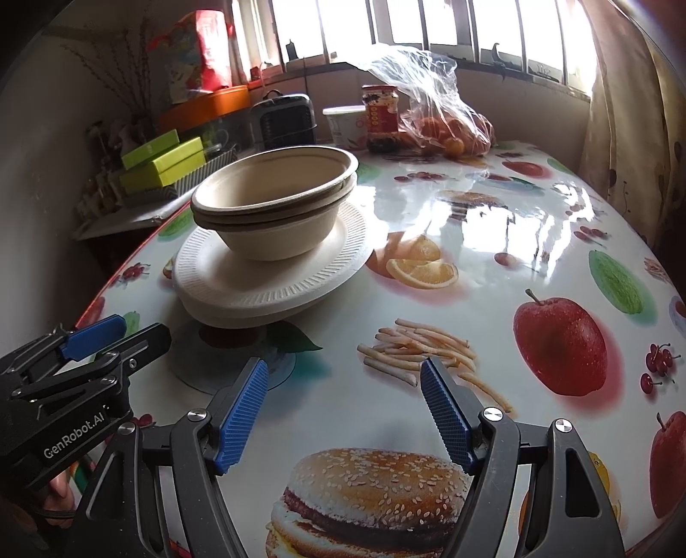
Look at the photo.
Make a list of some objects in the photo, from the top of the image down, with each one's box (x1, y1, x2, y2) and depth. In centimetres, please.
1. clear plastic bag: [346, 43, 495, 158]; 39.1 cm
2. orange container: [158, 85, 250, 133]; 51.5 cm
3. glass jar: [362, 85, 400, 153]; 36.8 cm
4. white plastic tub: [323, 105, 367, 151]; 44.2 cm
5. green box: [121, 130, 180, 170]; 42.8 cm
6. green box: [120, 138, 206, 195]; 45.2 cm
7. beige paper bowl: [191, 146, 358, 221]; 23.1 cm
8. beige paper bowl: [193, 173, 357, 228]; 14.9 cm
9. beige paper bowl: [196, 195, 348, 261]; 16.6 cm
10. white paper plate: [173, 203, 372, 328]; 18.0 cm

